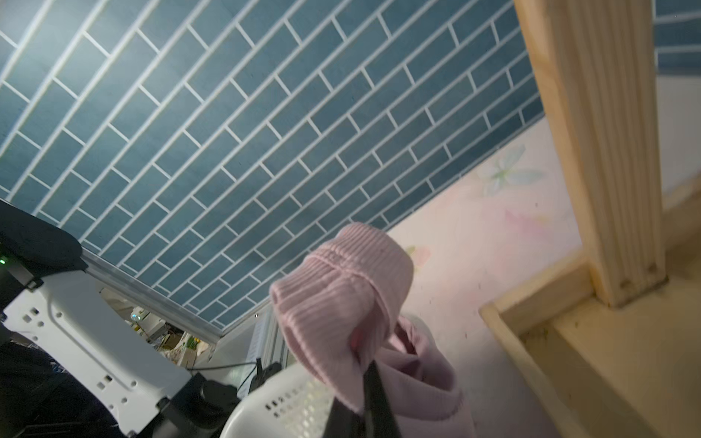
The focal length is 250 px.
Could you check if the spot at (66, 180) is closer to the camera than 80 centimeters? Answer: Yes
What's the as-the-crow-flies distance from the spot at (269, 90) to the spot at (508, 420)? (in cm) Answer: 52.1 centimeters
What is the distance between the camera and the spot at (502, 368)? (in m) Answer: 0.240 meters
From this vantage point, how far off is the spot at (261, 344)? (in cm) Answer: 52.4 centimeters
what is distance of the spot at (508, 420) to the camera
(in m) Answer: 0.213 meters
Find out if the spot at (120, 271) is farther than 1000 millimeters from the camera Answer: No
